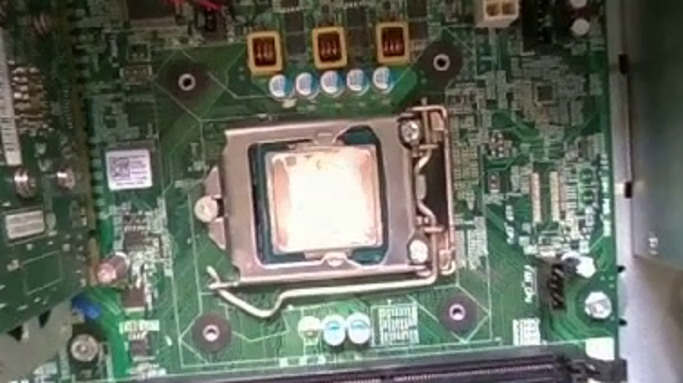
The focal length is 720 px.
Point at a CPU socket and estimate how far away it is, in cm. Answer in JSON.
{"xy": [338, 203], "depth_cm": 21.0}
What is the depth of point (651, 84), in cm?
20.6
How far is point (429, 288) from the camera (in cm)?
21.8
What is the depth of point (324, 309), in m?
0.218
